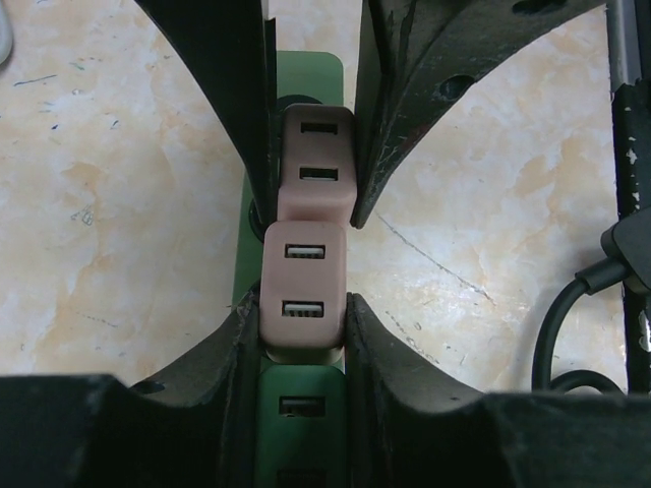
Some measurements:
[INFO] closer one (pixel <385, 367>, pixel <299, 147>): pixel <385, 367>
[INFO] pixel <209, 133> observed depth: 238 millimetres
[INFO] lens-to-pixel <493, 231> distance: 223 millimetres
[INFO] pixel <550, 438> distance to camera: 33 millimetres
